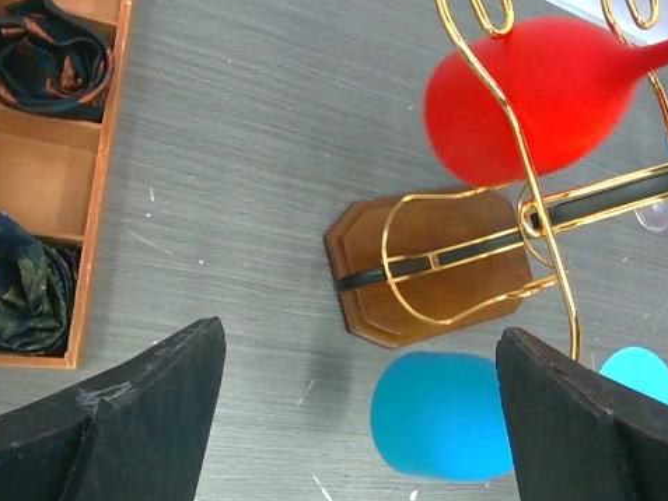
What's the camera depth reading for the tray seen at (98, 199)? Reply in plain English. Estimated at 39 cm.
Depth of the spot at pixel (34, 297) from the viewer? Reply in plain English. About 35 cm.
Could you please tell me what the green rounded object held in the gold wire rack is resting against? The rounded object in the gold wire rack is red, not green, and it is resting against the gold wire.
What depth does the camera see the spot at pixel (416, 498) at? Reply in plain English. Looks like 48 cm.
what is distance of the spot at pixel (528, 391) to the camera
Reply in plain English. Estimated at 12 cm.
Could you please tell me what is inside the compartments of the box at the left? Dark, patterned cloths
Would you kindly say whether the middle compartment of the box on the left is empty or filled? The middle compartment is empty.
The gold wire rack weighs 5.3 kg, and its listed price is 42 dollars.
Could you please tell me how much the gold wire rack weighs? 5.3 kg
